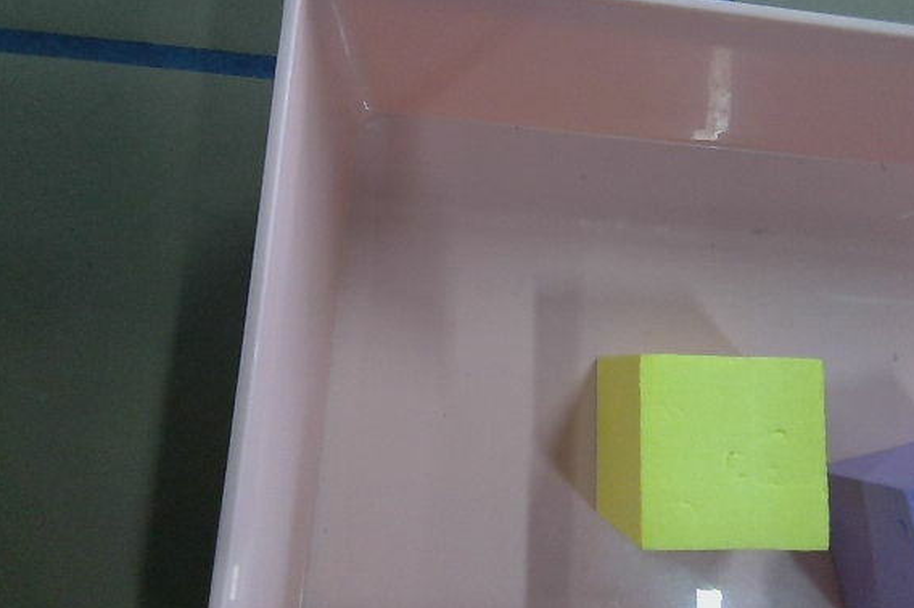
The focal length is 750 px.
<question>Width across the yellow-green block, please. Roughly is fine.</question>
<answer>approx. 8 cm</answer>
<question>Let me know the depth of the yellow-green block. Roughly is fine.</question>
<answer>approx. 24 cm</answer>
